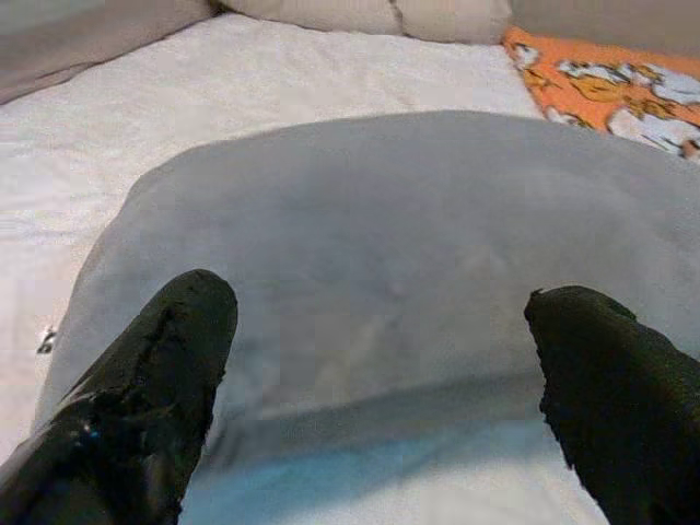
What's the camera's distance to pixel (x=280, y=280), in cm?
16.7 cm.
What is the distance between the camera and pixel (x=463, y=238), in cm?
18.2 cm.
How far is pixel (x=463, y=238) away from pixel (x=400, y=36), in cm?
96.7 cm.
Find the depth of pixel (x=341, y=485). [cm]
24.4 cm.
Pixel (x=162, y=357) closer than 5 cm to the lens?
No.
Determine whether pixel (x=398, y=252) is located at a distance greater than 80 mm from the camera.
Yes.
